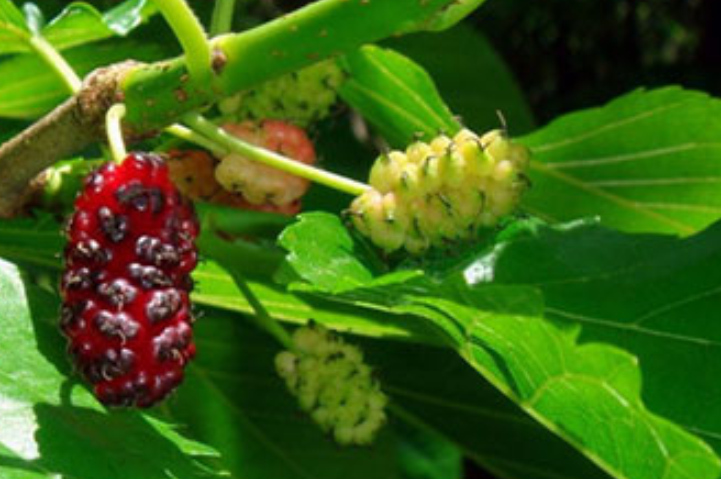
(1) What's the 3D distance the unripe green mulberry seen at 440,190 to the green stem seen at 275,157? Report lengths in cm.
Solution: 1.7
(2) Measure the width of the ripe red mulberry seen at 130,282 from the image. Report lengths in cm.
Solution: 1.3
(3) What's the biggest dimension of the green stem seen at 275,157? Report lengths in cm.
Solution: 2.0
(4) Before I go further, how long is the ripe red mulberry seen at 130,282? Report lengths in cm.
Solution: 2.5
(5) What distance separates the unripe green mulberry seen at 440,190 from the camera? Report lengths in cm.
Solution: 21.7
(6) Longest visible extent of the unripe green mulberry seen at 440,190? Report lengths in cm.
Solution: 1.9
